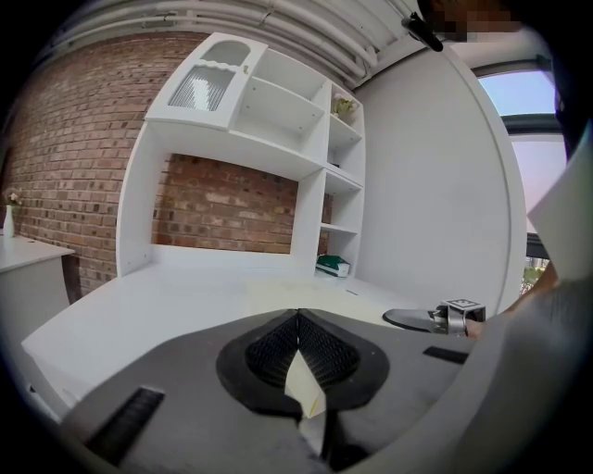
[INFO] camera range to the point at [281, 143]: 723 mm
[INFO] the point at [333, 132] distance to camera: 715 mm
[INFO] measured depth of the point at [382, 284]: 874 mm
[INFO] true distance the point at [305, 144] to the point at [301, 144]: 53 mm
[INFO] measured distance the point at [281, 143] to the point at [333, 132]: 319 mm
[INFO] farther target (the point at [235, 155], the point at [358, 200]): the point at [358, 200]
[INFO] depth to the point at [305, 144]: 717 mm
